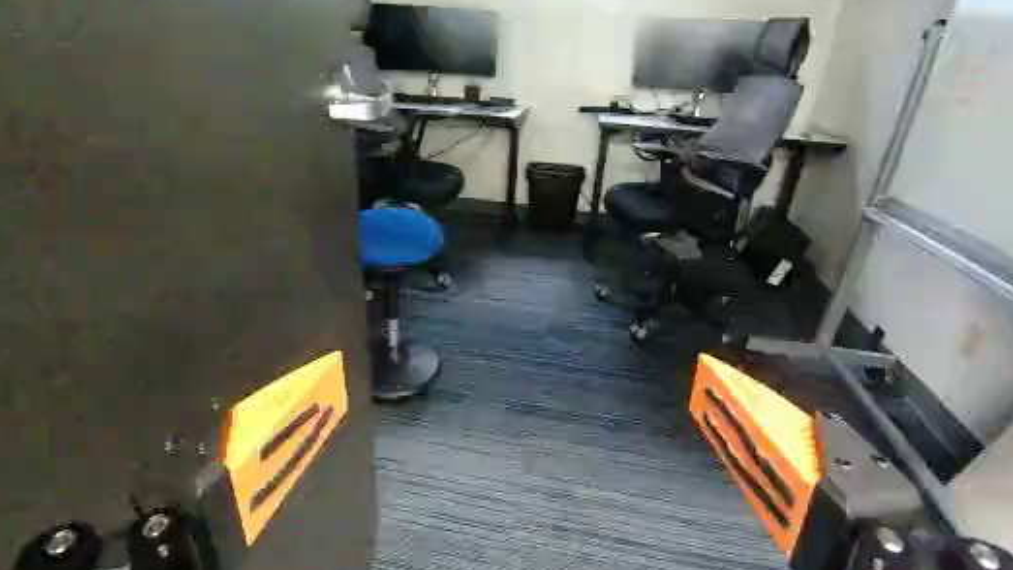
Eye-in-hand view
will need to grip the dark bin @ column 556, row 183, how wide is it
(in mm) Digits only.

308

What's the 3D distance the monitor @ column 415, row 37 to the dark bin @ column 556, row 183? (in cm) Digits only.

122.9

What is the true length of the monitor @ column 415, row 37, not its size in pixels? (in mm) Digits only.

821

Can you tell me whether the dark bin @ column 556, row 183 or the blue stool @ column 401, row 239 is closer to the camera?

blue stool

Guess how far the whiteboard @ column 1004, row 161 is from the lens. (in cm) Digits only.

108.0

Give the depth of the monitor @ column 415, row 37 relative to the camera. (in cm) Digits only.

279.1

